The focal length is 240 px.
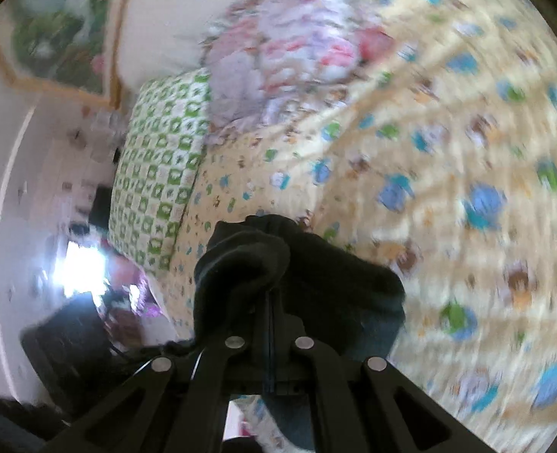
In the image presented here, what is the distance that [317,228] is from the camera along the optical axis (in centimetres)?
25.4

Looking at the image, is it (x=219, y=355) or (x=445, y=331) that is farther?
(x=445, y=331)

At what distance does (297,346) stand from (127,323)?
4.963 metres

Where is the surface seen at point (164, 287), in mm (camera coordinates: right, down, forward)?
(-317, 169, 582)

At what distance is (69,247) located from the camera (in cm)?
252.6

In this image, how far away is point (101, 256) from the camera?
9.047ft

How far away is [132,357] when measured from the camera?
0.530 ft

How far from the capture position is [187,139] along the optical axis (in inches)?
21.05

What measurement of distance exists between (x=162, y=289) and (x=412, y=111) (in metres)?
0.687

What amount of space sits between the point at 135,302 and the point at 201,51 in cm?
254.3

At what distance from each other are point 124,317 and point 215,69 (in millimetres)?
4872

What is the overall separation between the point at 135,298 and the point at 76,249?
5.358 feet

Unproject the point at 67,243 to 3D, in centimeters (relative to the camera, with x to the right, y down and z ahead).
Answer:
(-315.9, 21.7, 244.7)

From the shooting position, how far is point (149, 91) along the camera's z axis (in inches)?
21.66

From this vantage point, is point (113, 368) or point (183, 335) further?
point (183, 335)

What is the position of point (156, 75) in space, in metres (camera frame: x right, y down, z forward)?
(-0.387, -0.496, 0.569)

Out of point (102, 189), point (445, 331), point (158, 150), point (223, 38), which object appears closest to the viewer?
point (445, 331)

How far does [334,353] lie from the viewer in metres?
0.071

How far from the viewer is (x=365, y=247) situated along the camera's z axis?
18.7cm

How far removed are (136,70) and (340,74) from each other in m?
0.689

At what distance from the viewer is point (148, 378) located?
0.178 ft

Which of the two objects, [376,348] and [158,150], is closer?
[376,348]

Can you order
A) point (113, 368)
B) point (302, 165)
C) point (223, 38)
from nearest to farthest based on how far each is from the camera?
point (113, 368)
point (302, 165)
point (223, 38)
